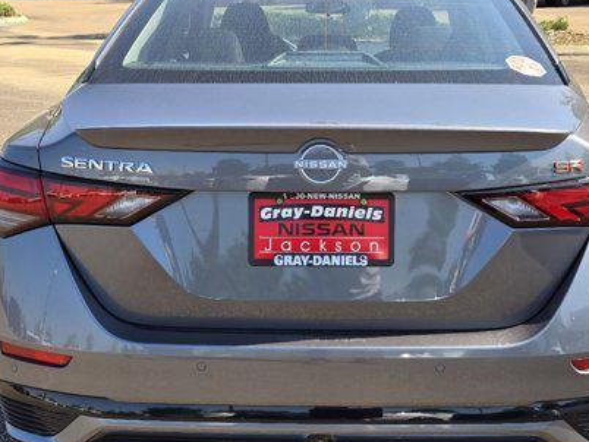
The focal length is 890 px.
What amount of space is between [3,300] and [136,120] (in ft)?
2.09

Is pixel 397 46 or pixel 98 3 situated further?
pixel 98 3

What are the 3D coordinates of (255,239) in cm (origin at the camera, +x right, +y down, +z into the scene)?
(-10, 5, 231)

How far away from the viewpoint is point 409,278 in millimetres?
2311

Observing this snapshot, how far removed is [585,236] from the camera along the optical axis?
2337 mm

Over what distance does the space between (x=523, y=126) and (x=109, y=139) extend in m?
1.07

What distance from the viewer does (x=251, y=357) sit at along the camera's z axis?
2.30m

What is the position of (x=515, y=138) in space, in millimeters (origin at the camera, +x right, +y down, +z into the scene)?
(565, -212, 2275)

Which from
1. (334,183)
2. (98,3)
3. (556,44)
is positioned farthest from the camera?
(98,3)

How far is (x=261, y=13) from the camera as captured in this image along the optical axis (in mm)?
3208

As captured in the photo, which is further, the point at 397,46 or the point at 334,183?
the point at 397,46

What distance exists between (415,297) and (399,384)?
0.74 feet

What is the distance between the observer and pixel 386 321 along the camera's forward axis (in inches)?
91.7

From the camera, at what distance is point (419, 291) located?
2314mm

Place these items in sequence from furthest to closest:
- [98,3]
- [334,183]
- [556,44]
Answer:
[98,3], [556,44], [334,183]

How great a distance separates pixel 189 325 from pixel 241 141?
1.67 ft

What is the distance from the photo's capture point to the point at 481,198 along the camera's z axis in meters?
2.27

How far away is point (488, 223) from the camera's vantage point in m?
2.29

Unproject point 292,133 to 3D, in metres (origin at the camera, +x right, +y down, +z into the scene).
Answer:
(-0.01, -0.22, 2.26)

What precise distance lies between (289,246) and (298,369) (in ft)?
1.04

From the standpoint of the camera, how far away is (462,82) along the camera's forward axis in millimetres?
2543

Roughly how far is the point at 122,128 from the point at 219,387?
0.72m

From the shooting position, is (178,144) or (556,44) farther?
(556,44)
